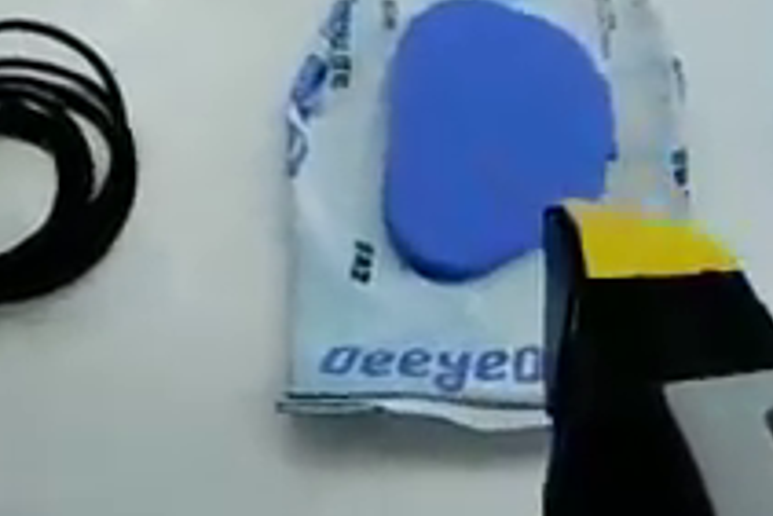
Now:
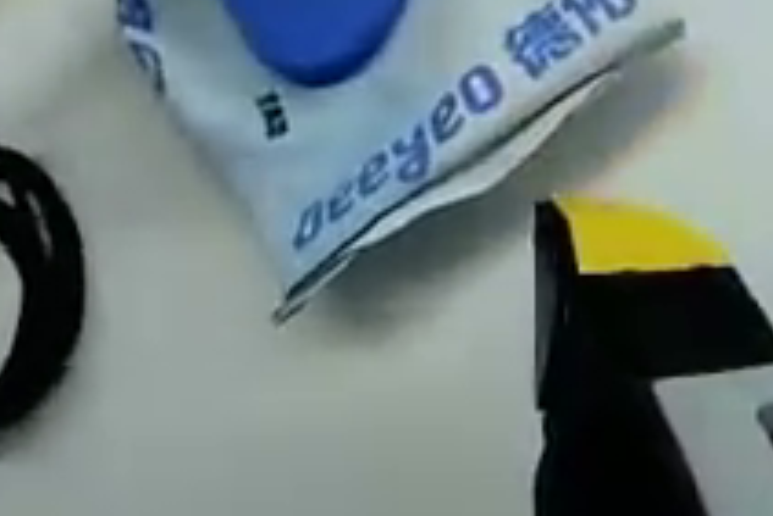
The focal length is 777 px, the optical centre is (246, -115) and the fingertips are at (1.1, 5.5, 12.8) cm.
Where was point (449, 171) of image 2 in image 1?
[475, 401]
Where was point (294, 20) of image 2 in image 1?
[424, 207]
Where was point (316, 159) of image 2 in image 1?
[375, 318]
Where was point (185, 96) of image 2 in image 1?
[303, 191]
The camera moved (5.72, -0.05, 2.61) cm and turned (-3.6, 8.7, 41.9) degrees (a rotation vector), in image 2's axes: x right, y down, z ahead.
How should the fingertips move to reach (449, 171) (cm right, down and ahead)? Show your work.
In image 1: (475, 401)
Lens distortion: too large to triangulate
Estimated depth: about 14.5 cm
Right of the camera: about 4.1 cm
Down from the camera: about 5.8 cm
Offset = (right, down, depth) - fingertips = (4.1, 5.8, 14.5) - (1.1, 5.5, 12.8) = (3.0, 0.3, 1.7) cm
If I closed now, would that point be between the fingertips? no
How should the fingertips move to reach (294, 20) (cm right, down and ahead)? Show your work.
In image 1: (424, 207)
Lens distortion: too large to triangulate
Estimated depth: about 19.7 cm
Right of the camera = (x - centre x) * depth / focal length = (294 - 246) * 19.7 / 777 = 1.2 cm
Down from the camera = (y - centre y) * depth / focal length = (20 - (-115)) * 19.7 / 777 = 3.4 cm
Offset = (right, down, depth) - fingertips = (1.2, 3.4, 19.7) - (1.1, 5.5, 12.8) = (0.1, -2.1, 6.9) cm
If I closed now, would that point be between the fingertips? no
